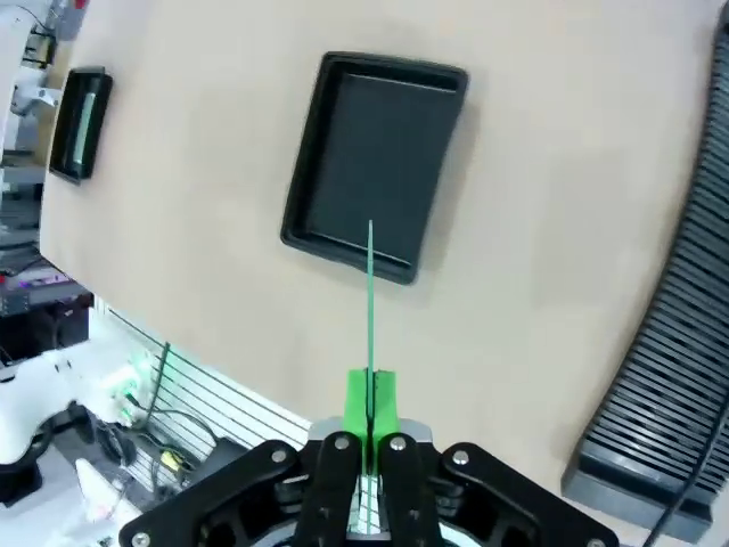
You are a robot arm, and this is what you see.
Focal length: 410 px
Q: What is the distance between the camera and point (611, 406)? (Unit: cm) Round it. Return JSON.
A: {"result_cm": 31}
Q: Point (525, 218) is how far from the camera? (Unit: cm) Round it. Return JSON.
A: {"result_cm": 33}
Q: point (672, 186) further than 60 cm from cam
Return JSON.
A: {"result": false}
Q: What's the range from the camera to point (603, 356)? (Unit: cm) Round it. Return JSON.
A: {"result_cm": 32}
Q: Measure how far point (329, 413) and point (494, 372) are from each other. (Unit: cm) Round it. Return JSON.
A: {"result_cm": 18}
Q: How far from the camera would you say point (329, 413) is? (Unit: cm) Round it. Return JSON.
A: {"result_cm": 42}
